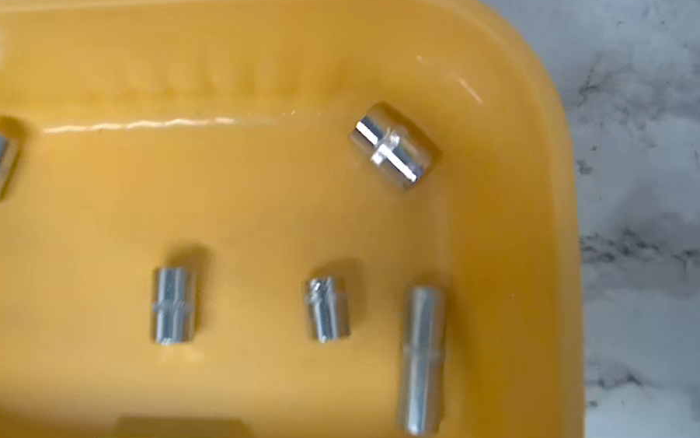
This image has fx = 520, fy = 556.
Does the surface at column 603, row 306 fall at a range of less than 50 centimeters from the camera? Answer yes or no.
yes
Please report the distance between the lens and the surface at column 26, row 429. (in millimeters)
177 millimeters
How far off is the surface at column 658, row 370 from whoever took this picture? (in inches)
8.3 inches
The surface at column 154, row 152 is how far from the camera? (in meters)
0.197 meters
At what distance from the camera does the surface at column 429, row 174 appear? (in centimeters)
20.6 centimeters
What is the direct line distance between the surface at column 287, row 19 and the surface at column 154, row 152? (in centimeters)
7.7 centimeters
